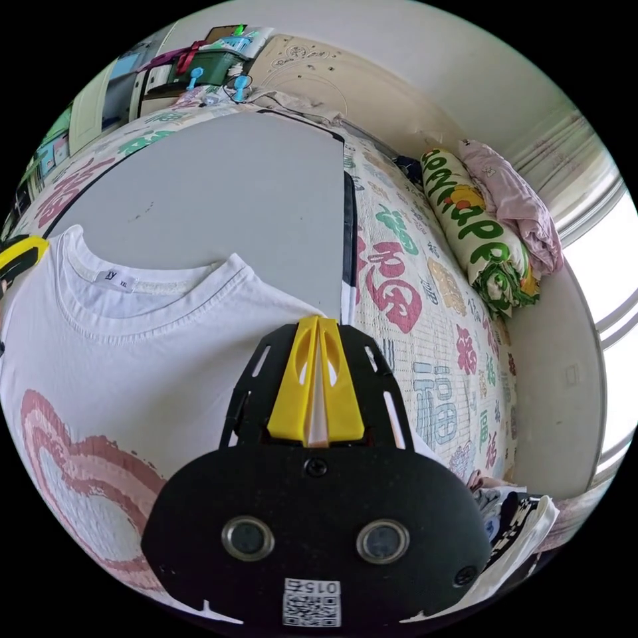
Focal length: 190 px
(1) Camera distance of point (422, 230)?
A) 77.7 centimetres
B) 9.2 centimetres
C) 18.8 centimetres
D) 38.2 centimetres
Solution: A
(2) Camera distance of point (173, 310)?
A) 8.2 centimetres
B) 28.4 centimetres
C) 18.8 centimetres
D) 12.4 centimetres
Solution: C
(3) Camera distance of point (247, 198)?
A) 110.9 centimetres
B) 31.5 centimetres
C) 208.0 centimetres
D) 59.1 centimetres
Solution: B
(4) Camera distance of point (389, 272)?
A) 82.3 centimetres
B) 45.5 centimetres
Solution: B
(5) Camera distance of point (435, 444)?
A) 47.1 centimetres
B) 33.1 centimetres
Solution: B
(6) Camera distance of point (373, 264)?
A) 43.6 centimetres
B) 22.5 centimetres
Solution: A
